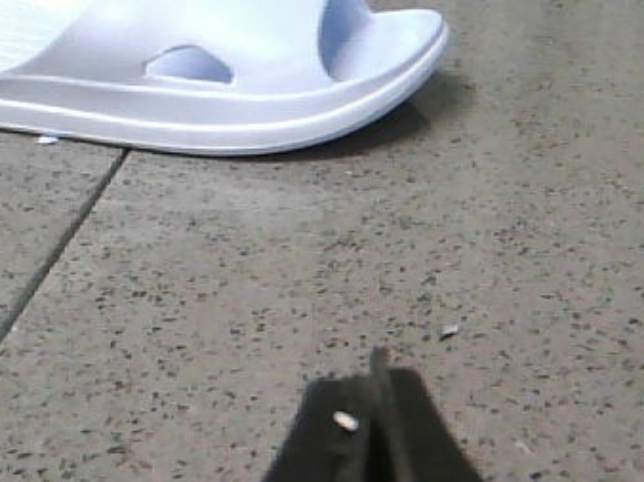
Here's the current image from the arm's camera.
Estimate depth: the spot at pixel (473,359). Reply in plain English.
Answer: Looking through the camera, the spot at pixel (473,359) is about 24.2 cm away.
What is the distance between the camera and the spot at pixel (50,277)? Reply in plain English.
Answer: From the lens, the spot at pixel (50,277) is about 27.3 cm away.
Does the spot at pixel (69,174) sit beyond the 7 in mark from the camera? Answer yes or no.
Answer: yes
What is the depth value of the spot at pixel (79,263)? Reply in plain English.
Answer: Along the camera's viewing axis, the spot at pixel (79,263) is 28.0 cm out.
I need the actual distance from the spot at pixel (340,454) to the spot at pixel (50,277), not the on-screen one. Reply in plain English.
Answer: The distance separating the spot at pixel (340,454) and the spot at pixel (50,277) is roughly 19.7 cm.
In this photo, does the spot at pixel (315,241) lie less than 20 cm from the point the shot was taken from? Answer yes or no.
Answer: no
